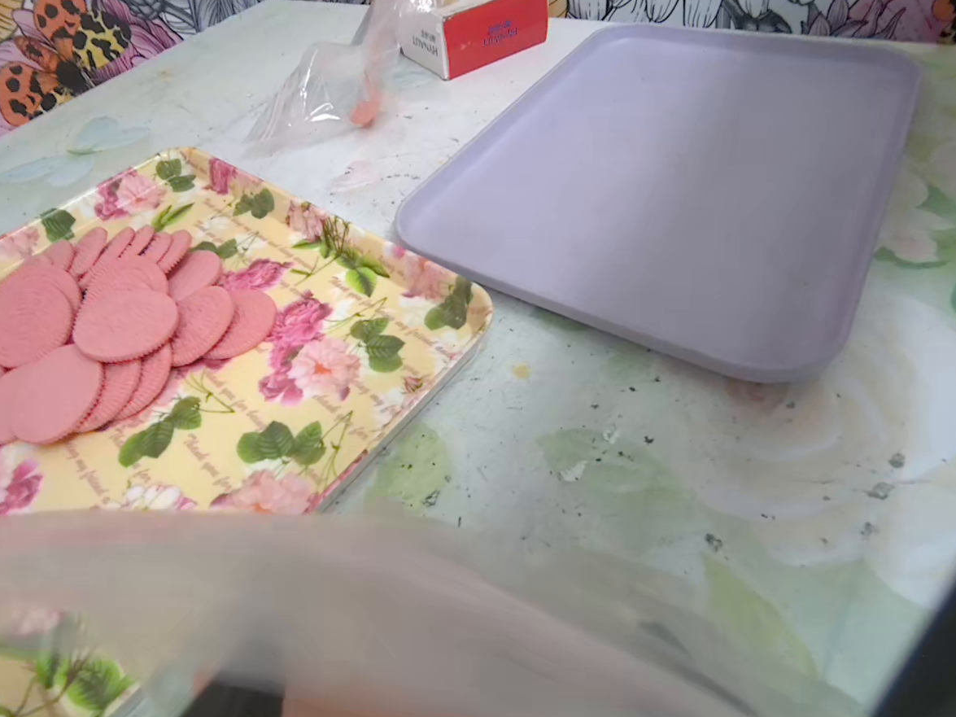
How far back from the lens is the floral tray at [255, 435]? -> Roughly 228 mm from the viewpoint.
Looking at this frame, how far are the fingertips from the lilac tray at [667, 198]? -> Roughly 269 mm.
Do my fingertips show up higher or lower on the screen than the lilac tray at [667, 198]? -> The fingertips are lower in the 2D image.
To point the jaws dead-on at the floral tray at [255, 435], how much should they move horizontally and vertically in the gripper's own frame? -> Move the gripper 87 mm left and 45 mm down.
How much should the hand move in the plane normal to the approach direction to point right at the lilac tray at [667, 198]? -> Aligning the claw with the lilac tray at [667, 198] in the gripper frame takes 113 mm right and 21 mm up.
